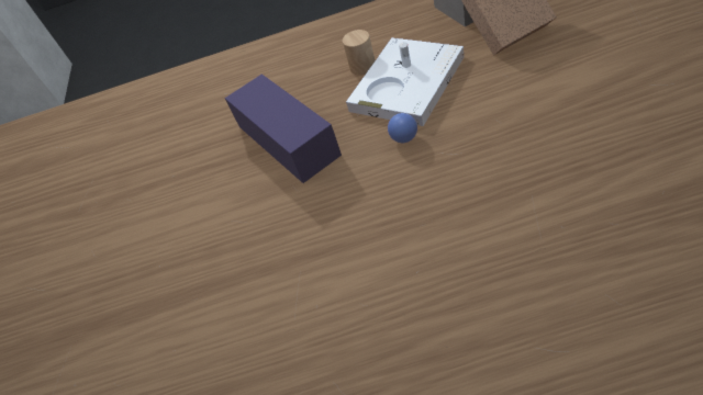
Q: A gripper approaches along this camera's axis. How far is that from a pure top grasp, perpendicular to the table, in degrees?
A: ~42°
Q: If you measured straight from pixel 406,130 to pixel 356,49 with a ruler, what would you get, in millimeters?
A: ~136 mm
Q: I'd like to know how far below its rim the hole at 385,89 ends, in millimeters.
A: ~7 mm
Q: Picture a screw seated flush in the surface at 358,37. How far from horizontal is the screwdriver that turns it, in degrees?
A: ~89°
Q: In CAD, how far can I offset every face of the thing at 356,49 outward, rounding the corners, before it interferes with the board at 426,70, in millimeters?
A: ~6 mm
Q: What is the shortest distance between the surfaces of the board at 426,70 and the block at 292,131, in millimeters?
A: ~46 mm
